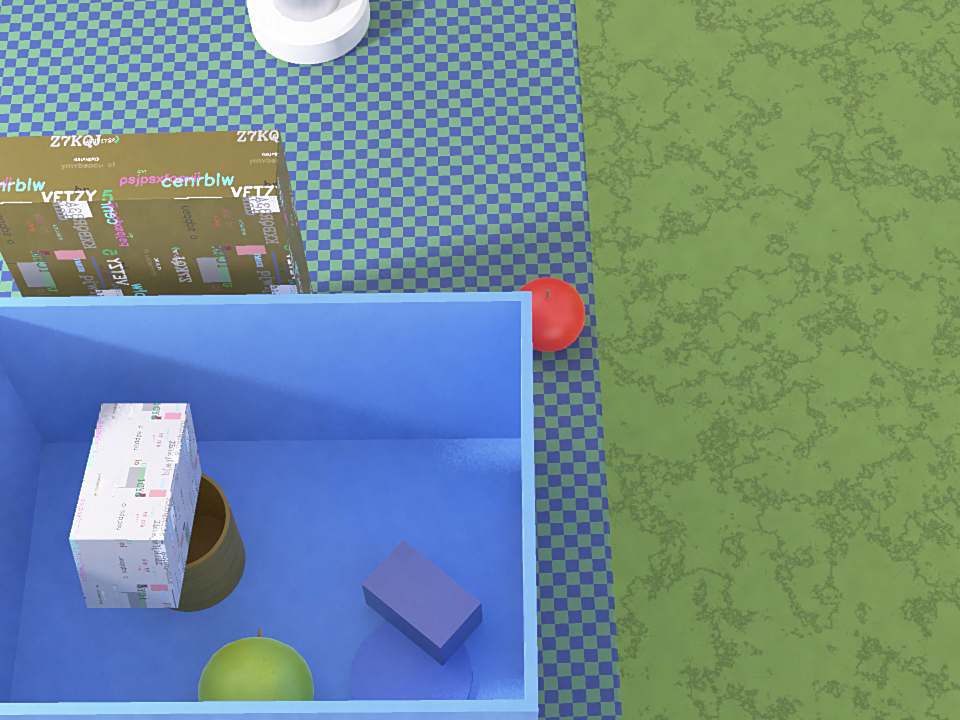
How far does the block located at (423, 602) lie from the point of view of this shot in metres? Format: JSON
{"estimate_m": 1.30}
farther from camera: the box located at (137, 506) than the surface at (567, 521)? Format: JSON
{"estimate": false}
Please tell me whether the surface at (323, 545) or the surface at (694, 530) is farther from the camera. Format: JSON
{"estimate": "surface at (694, 530)"}
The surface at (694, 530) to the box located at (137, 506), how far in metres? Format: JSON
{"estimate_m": 1.03}
